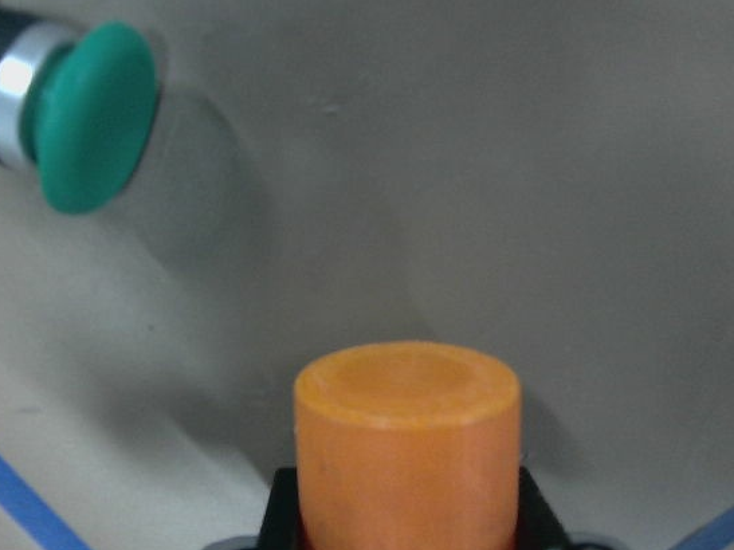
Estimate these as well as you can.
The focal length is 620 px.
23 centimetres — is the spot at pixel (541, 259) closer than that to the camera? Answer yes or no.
Yes
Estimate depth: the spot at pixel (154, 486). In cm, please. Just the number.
16.2
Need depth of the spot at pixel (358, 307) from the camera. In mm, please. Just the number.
157
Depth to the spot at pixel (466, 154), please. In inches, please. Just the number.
6.0
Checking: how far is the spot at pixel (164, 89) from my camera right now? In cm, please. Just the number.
14.4
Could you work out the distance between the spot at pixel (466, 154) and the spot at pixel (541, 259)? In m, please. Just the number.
0.033
